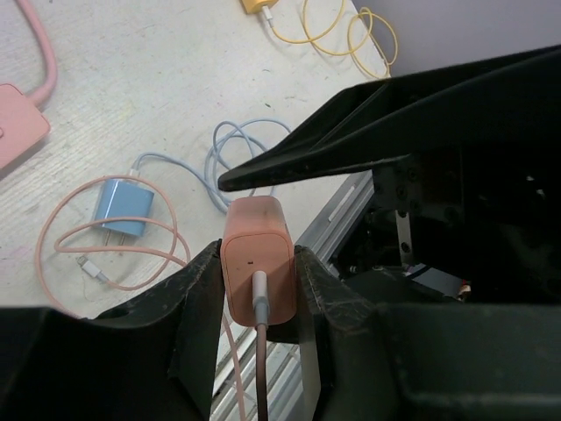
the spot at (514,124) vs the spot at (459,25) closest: The spot at (514,124)
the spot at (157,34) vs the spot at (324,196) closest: The spot at (157,34)
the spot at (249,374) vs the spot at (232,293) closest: The spot at (232,293)
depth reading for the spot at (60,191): 11.4 in
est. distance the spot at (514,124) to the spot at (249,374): 14.6 in
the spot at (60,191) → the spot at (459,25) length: 23.7 in
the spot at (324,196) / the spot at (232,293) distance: 14.0 in
